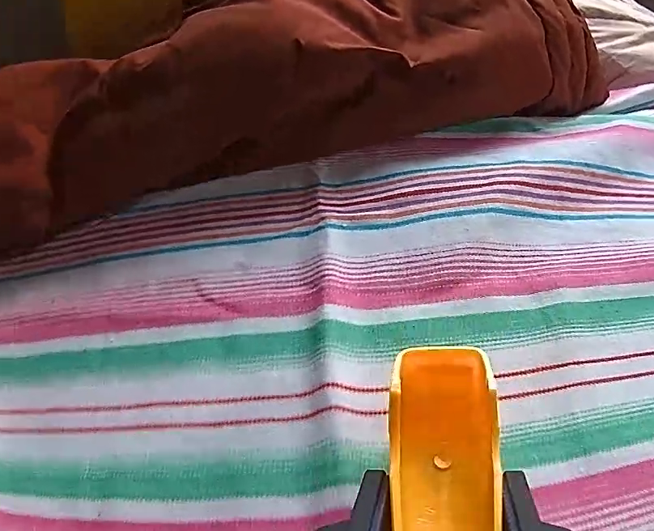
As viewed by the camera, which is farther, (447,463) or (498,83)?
(498,83)

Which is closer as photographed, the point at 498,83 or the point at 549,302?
the point at 549,302

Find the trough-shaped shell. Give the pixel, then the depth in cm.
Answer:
[444,499], 9.3 cm

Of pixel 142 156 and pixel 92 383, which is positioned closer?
pixel 92 383

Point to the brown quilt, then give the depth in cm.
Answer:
(293, 54), 20.9 cm

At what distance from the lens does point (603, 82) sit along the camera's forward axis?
0.286 m

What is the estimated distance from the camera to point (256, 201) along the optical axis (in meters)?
0.217

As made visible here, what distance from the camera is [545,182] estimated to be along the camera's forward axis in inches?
8.05

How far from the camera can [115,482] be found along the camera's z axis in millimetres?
133

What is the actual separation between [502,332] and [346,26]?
0.549ft

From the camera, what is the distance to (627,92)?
291 mm

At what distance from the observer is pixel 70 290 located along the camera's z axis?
0.635ft

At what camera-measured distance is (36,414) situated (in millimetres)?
153

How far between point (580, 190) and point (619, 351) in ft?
0.287

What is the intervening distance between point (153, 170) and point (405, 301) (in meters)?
0.131

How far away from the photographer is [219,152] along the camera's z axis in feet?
0.724

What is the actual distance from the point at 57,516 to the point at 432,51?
245 millimetres

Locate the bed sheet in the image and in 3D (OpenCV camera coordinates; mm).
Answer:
(617, 273), at (111, 0, 170)

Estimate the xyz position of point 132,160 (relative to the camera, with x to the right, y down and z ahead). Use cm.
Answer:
(-8.9, -4.9, 21.1)

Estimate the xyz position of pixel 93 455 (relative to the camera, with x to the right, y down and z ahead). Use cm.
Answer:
(-7.8, 5.6, 14.0)
